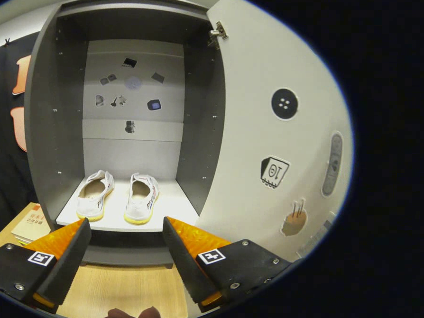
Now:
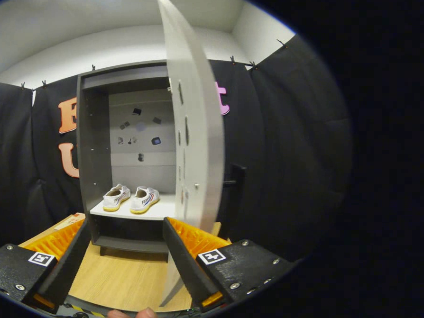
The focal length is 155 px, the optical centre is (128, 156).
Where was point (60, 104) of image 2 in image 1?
[19, 61]
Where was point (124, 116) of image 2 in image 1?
[108, 67]
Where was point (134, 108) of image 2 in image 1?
[126, 58]
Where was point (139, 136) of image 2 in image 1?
[129, 95]
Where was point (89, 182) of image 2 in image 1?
[51, 173]
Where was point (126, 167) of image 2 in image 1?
[106, 140]
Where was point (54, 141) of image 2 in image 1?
[6, 106]
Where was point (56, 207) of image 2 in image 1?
[11, 192]
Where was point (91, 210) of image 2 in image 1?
[60, 219]
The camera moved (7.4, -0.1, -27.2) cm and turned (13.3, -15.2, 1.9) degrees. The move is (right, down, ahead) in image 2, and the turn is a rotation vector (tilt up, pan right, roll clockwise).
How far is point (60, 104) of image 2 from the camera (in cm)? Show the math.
Match in image 1: (19, 61)
Lens distortion: too large to triangulate
Depth by eye ≈ 108.9 cm
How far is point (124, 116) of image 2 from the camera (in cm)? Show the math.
Match in image 1: (108, 67)
Lens distortion: too large to triangulate
Depth by eye ≈ 79.0 cm
